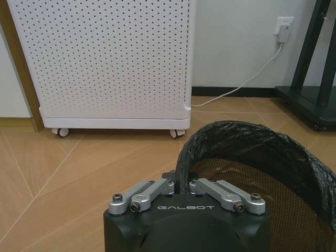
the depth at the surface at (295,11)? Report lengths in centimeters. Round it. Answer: It's 102 centimeters away.
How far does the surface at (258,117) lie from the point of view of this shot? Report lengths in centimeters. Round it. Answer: The depth is 100 centimeters.
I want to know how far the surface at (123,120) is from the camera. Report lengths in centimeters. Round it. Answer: Estimated at 76 centimeters.
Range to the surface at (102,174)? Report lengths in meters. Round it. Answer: About 0.64 meters from the camera.
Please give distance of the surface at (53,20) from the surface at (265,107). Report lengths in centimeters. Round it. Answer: I get 102 centimeters.
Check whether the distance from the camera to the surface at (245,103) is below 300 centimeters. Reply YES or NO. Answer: YES.
